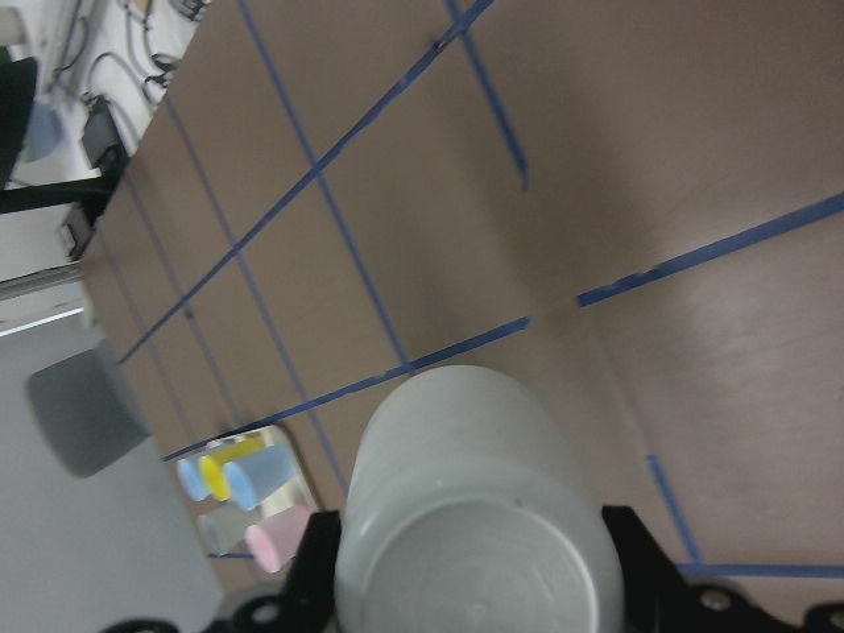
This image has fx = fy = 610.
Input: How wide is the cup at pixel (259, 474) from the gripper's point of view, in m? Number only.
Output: 0.066
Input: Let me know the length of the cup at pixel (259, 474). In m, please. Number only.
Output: 0.098
